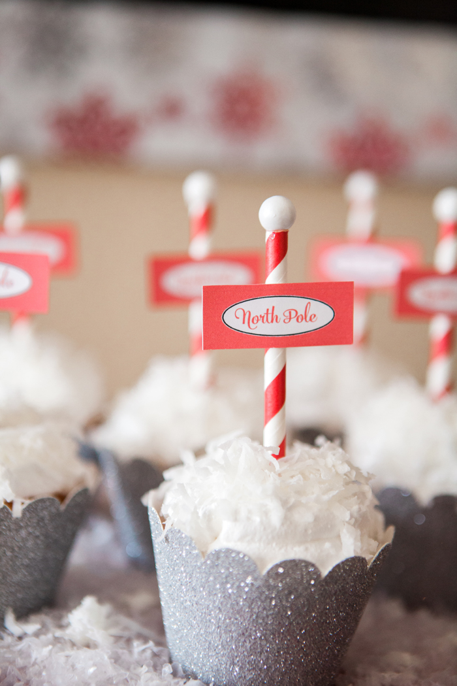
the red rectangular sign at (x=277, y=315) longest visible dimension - 1.7 inches
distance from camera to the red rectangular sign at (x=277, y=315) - 9.5 inches
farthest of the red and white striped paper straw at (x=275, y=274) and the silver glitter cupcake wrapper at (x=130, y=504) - the silver glitter cupcake wrapper
